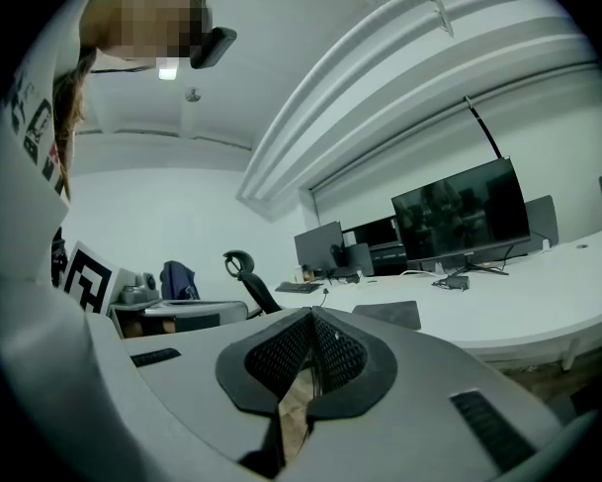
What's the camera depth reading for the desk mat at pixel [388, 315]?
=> Somewhere near 0.45 meters.
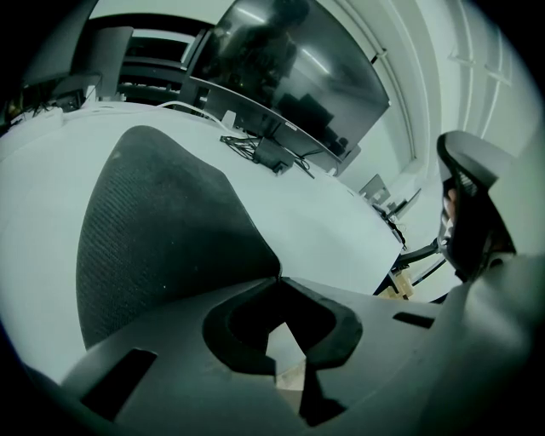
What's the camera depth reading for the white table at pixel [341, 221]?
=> Somewhere near 0.31 meters.
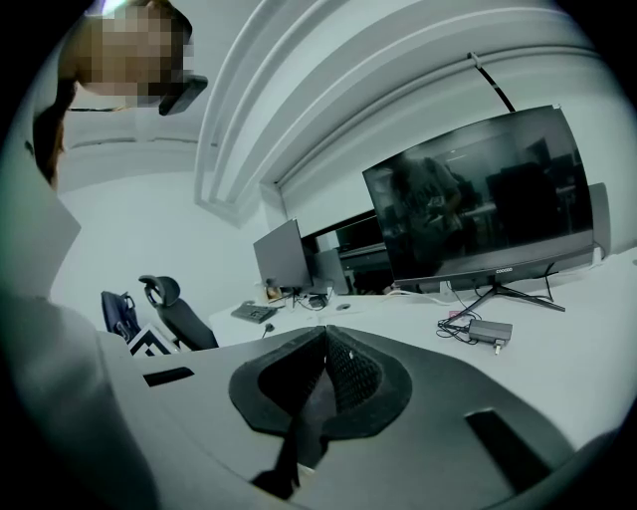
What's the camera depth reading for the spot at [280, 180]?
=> Somewhere near 1.29 meters.
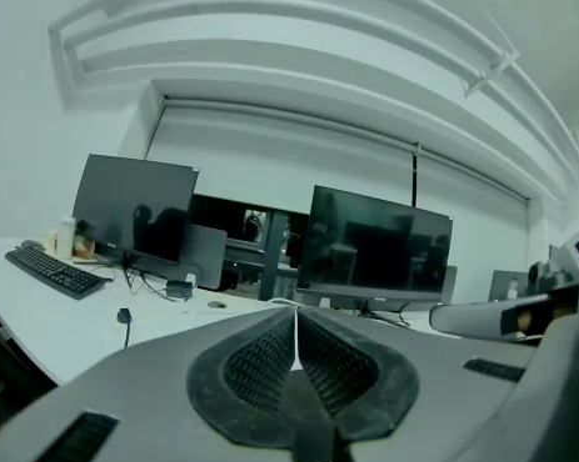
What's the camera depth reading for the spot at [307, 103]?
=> Somewhere near 0.91 meters.
